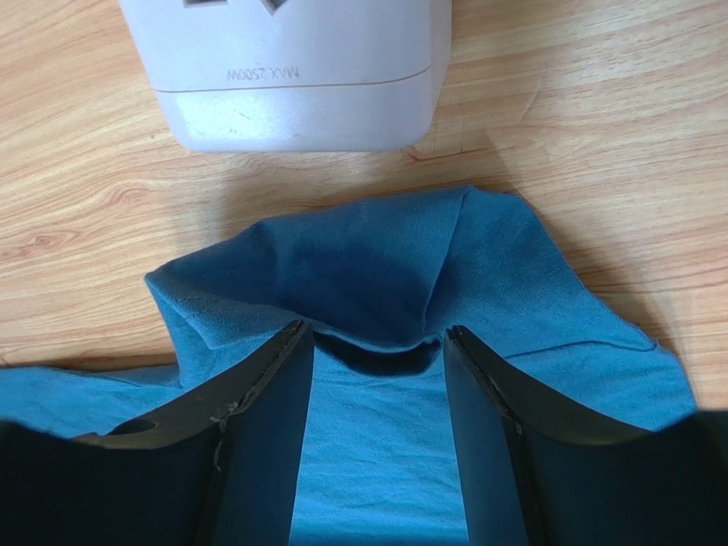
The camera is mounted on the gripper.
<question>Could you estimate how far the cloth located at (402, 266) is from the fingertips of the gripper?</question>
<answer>Around 2.7 cm to the cloth located at (402, 266).</answer>
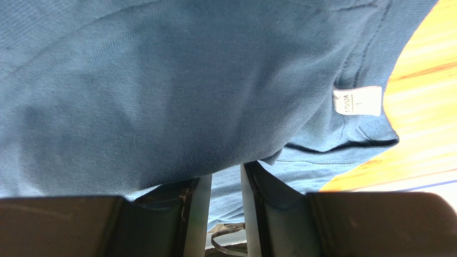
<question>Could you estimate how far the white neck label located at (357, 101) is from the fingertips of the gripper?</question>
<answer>Around 8.1 cm to the white neck label located at (357, 101).</answer>
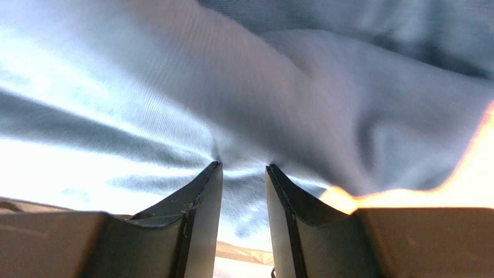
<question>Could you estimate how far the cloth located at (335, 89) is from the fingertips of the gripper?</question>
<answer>Around 6.8 cm to the cloth located at (335, 89).</answer>
